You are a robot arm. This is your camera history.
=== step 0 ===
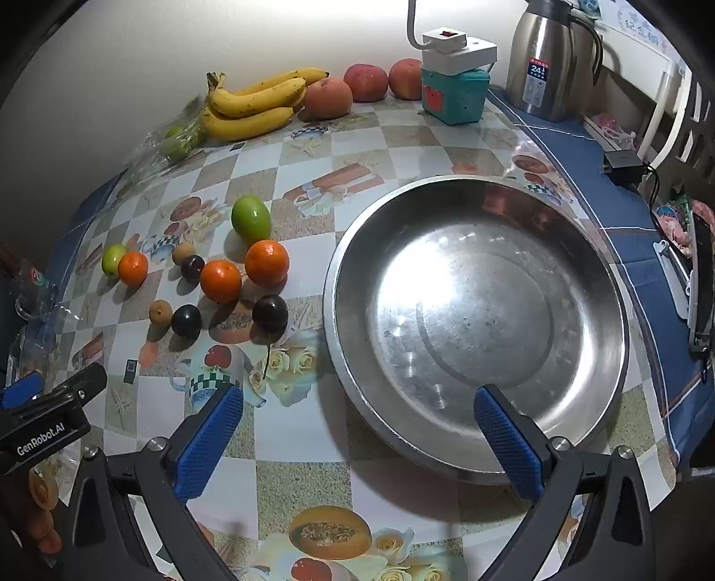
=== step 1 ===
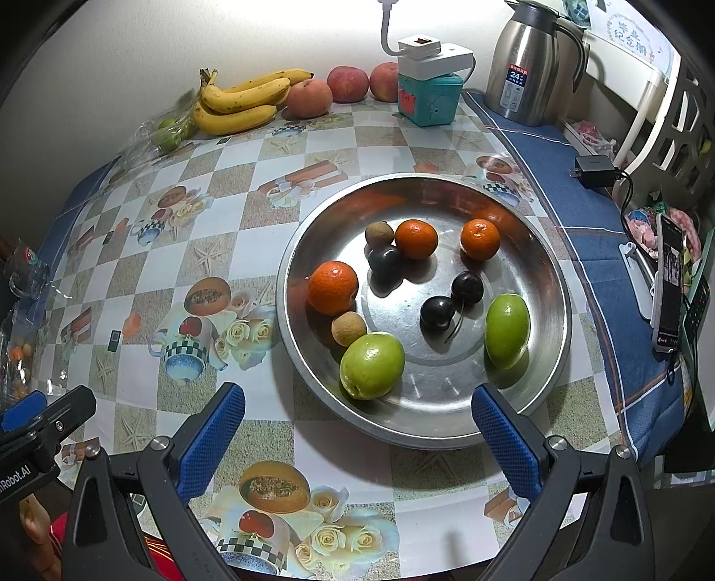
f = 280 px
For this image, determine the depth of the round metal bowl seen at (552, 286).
7.5 inches, roughly.
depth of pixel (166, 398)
It's 7.5 inches away.
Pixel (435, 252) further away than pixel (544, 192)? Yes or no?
no
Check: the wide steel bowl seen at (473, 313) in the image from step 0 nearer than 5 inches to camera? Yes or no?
no
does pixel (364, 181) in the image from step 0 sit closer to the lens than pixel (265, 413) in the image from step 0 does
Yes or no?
no
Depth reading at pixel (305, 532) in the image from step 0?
About 5.2 inches from the camera.
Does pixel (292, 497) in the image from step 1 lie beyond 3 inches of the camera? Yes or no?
yes
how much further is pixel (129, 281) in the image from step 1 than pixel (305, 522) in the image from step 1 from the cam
The gap is 4.2 inches.
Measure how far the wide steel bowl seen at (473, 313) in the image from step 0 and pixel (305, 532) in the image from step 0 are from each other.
The distance is about 7.7 inches.
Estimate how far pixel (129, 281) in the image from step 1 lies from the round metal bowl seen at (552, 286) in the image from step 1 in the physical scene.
Estimated: 17.6 inches.
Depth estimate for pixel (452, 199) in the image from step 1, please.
It's about 9.6 inches away.
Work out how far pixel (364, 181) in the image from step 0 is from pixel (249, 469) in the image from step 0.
Approximately 11.0 inches.
